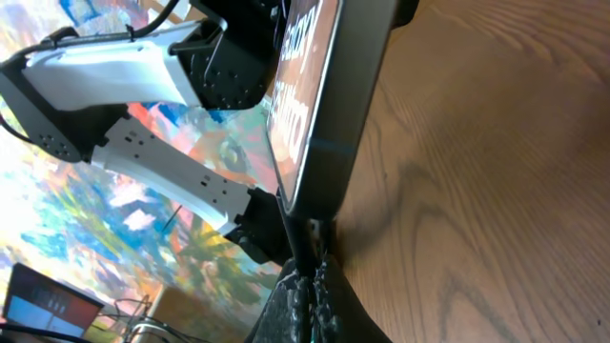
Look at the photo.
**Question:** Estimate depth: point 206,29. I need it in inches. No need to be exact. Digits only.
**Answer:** 10

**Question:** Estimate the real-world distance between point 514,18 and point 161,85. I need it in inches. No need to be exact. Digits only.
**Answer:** 20

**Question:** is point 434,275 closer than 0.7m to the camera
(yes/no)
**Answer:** yes

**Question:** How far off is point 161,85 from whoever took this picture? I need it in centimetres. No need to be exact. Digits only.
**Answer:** 29

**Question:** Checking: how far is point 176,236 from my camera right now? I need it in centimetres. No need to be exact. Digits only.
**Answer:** 134

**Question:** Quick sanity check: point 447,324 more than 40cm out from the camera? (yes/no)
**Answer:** no

